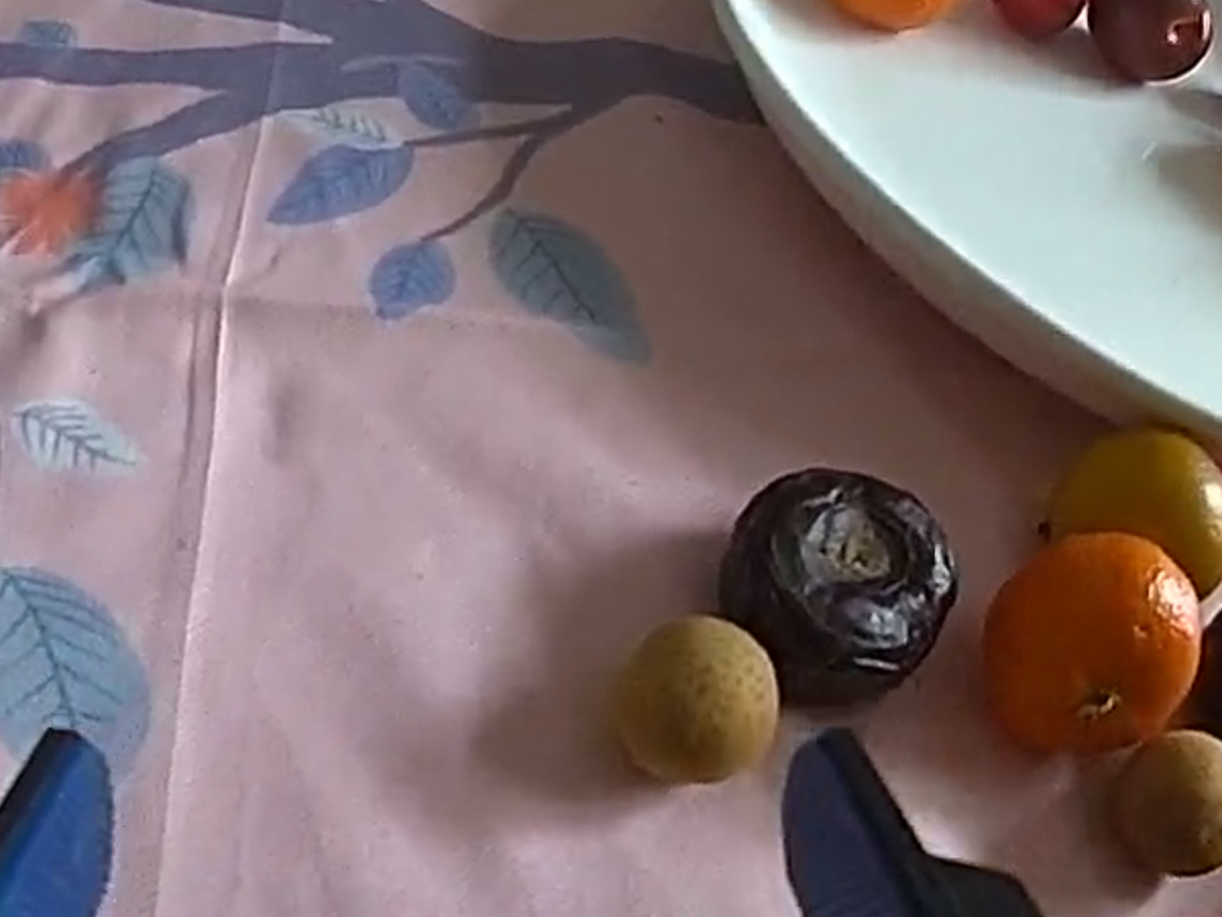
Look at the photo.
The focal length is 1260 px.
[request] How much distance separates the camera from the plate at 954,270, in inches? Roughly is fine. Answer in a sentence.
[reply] From where the picture was taken, the plate at 954,270 is about 9 inches away.
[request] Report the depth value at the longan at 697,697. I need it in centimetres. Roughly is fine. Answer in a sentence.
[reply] The range from the camera to the longan at 697,697 is 18 centimetres.
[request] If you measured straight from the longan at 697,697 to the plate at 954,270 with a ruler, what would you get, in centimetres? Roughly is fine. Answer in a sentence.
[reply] A string stretched from the longan at 697,697 to the plate at 954,270 would measure 10 centimetres.
